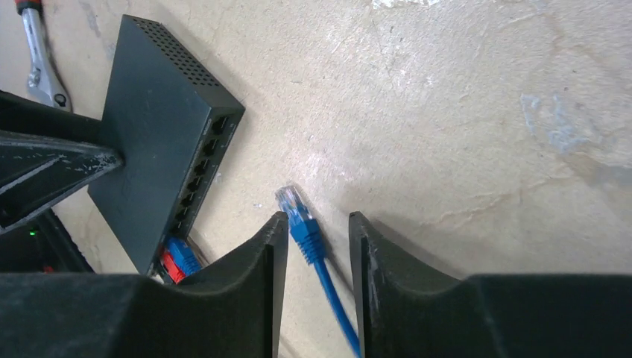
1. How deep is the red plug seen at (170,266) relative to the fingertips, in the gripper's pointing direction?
About 3 centimetres, forward only.
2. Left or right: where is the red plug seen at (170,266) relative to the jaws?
That's left.
